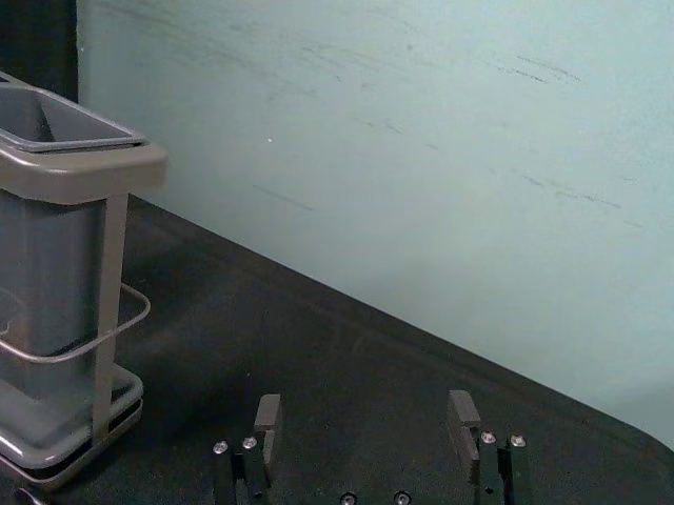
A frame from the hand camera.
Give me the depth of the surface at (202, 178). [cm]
80.2 cm
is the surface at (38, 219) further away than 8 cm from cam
yes
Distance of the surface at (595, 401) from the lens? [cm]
71.5 cm
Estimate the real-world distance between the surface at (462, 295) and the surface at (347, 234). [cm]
22.9 cm
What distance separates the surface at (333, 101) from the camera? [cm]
67.3 cm
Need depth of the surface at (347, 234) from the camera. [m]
0.750 m
